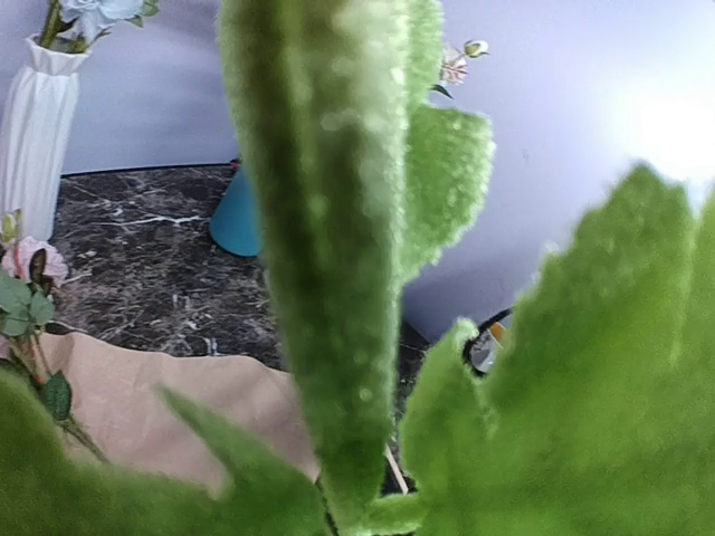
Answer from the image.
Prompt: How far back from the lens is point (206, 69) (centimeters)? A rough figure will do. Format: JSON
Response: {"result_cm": 59}

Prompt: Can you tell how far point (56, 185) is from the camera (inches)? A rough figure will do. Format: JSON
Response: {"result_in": 13}

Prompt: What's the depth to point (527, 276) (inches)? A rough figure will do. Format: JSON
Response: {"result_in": 27}

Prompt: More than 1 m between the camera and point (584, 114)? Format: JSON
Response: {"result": false}

